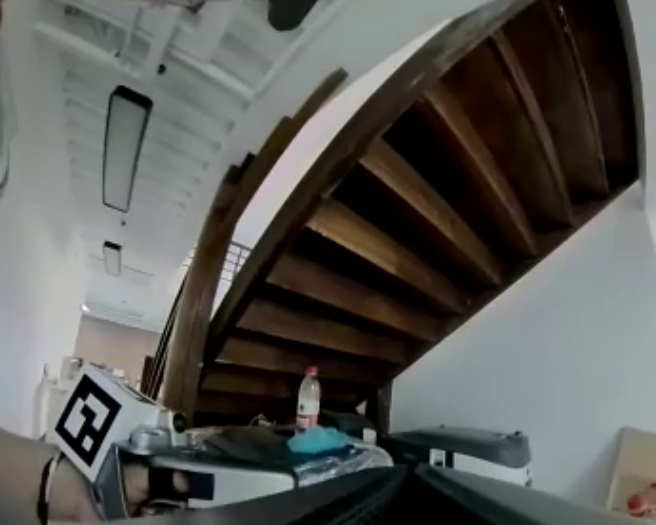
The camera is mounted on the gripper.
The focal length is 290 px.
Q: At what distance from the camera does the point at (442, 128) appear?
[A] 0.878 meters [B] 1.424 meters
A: A
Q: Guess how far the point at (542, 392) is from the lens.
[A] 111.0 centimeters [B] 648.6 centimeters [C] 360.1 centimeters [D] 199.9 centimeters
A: A
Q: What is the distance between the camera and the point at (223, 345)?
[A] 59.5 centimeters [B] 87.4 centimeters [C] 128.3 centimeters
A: C
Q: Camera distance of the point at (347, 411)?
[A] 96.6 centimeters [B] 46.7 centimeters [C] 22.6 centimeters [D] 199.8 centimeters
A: D
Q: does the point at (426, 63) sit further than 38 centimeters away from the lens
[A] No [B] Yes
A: B
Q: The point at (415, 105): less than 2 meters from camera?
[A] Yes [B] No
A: A
